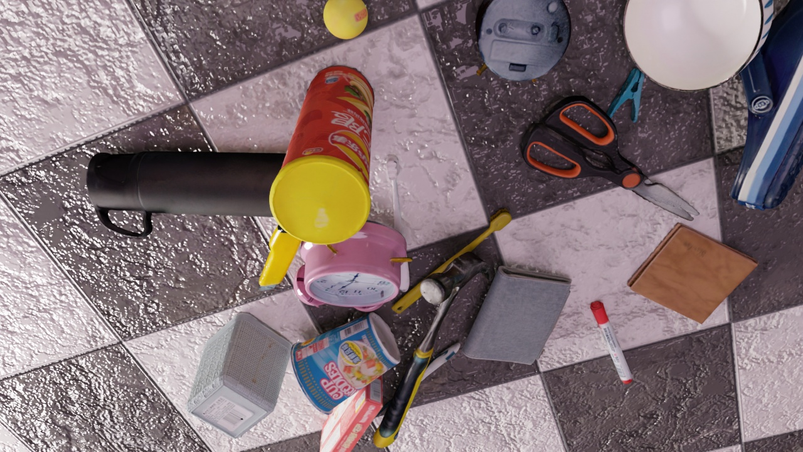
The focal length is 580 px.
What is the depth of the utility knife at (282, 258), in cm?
64.1
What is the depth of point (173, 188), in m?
0.565
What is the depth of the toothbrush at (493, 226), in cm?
68.2
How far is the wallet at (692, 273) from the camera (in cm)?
69.1
